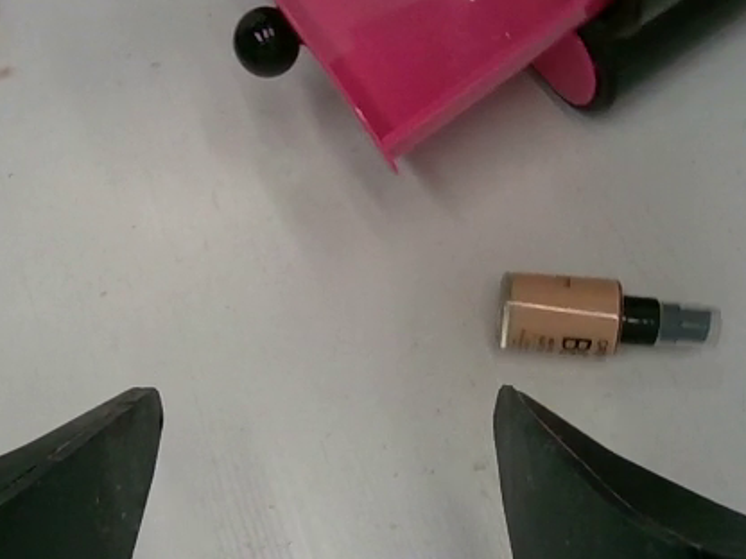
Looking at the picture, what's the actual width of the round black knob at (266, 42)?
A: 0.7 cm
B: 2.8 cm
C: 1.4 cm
B: 2.8 cm

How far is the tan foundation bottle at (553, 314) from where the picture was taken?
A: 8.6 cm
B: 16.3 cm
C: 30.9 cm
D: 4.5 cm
C: 30.9 cm

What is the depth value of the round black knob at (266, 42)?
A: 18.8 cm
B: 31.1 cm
B: 31.1 cm

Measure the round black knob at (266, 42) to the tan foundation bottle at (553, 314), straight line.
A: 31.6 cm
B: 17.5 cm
B: 17.5 cm

